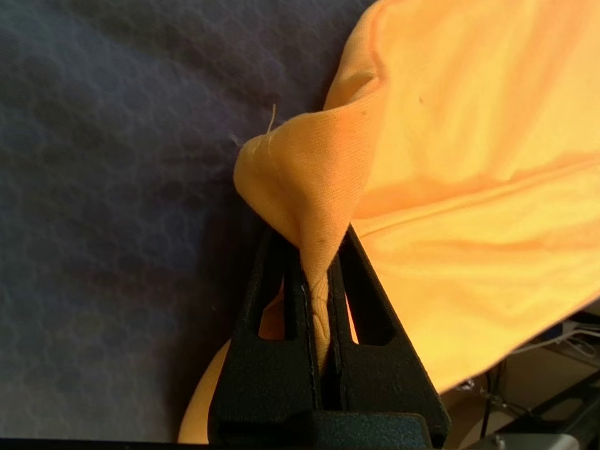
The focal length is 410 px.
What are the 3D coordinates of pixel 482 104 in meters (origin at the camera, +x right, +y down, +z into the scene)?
(0.076, -0.051, 0.177)

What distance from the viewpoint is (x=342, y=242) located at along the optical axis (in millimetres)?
109

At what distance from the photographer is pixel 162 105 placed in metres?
0.105

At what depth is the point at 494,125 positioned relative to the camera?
0.184 meters

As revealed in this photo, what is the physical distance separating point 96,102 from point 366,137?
0.066m

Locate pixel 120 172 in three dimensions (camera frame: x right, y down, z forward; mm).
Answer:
(-45, -13, 100)

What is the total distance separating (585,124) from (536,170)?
0.052m

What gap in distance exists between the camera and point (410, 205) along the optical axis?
0.527ft

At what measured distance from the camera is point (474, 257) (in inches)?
7.48

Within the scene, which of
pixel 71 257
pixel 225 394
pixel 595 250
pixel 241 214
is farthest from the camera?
pixel 595 250

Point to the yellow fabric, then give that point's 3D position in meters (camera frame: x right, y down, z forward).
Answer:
[312, 207], at (0.003, -0.004, 0.098)

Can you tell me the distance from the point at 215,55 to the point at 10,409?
0.352 feet

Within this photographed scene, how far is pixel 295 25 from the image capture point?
0.130m

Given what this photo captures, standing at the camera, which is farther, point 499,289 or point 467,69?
point 499,289

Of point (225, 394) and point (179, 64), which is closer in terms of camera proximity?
point (225, 394)

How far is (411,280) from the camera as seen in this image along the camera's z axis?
170 millimetres

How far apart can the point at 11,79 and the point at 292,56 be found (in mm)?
78

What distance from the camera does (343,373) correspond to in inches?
3.02
